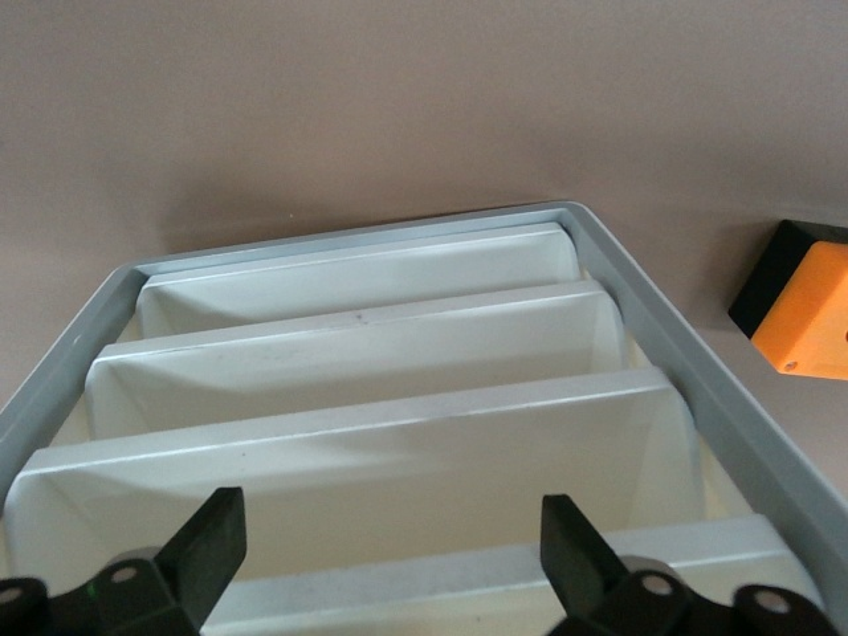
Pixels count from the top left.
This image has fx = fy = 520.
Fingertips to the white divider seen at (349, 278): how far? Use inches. roughly 7.0 inches
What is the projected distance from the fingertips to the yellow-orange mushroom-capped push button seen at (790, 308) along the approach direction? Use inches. About 6.1 inches along the axis.
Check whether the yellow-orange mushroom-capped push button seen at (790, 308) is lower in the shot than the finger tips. No.
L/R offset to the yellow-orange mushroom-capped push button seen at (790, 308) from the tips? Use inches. That's 9.2 inches right.
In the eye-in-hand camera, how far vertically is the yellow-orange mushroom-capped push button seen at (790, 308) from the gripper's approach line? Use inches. The yellow-orange mushroom-capped push button seen at (790, 308) is 2.3 inches up.
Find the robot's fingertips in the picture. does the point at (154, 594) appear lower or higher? In the picture, the point at (154, 594) appears lower than the robot's fingertips.
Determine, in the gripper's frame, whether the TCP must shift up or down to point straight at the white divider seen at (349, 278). To aim directly at the white divider seen at (349, 278), the end effector must shift, in its own frame, up.
